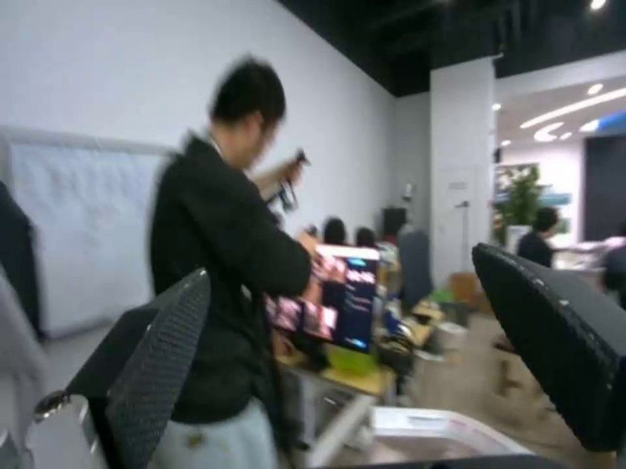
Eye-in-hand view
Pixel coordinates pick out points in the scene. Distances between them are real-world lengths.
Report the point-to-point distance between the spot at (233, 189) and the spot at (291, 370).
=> 3.2 feet
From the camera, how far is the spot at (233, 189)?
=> 2.4 feet
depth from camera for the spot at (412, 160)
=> 17.6 feet
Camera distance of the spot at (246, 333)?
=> 2.7 feet
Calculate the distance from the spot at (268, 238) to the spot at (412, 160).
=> 16.6 feet
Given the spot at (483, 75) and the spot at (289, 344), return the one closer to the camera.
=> The spot at (289, 344)
